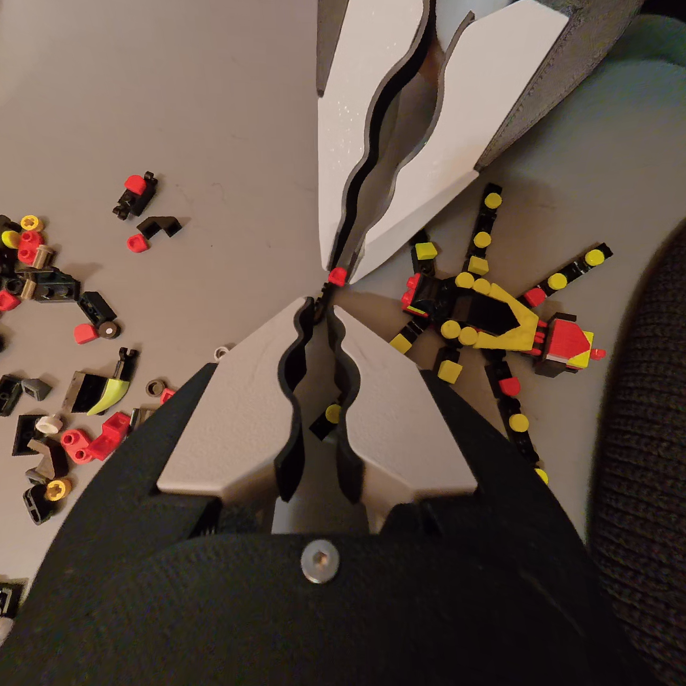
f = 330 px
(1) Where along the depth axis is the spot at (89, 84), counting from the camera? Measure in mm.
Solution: 164
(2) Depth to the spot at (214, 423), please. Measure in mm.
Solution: 76
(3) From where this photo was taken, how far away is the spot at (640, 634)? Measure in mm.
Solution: 121
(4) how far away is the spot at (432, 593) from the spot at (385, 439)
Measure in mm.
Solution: 31
